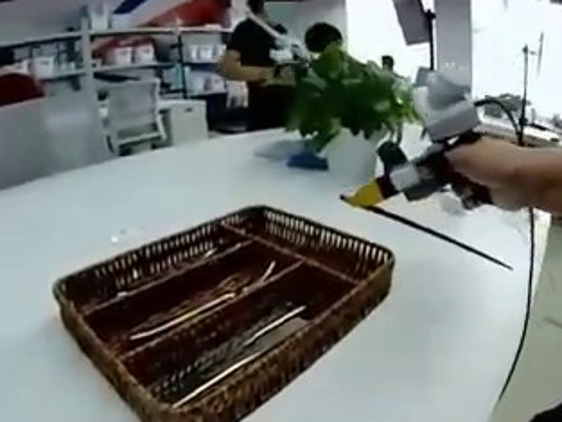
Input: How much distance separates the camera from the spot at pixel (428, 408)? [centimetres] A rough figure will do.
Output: Depth: 31 cm.
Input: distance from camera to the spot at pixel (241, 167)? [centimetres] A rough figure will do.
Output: That's 102 cm.
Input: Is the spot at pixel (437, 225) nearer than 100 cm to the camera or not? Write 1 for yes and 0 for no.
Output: 1
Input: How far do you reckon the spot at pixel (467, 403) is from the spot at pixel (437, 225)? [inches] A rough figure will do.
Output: Looks like 18 in.
